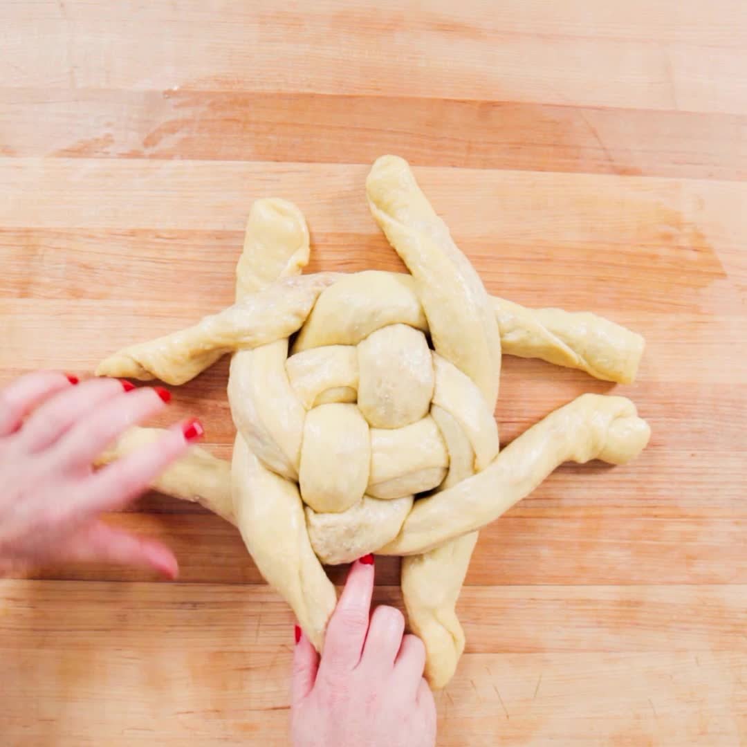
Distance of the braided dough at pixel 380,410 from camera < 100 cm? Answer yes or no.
yes
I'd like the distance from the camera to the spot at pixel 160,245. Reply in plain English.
About 64.9 cm.
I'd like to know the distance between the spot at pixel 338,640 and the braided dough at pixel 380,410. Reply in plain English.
13.4 cm
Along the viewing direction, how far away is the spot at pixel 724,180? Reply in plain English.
67.6 cm from the camera.
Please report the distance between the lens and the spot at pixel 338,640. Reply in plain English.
Somewhere near 58.2 cm.
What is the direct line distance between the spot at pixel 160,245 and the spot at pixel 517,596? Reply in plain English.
approx 31.9 cm
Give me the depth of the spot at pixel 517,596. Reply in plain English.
I'd say 64.7 cm.
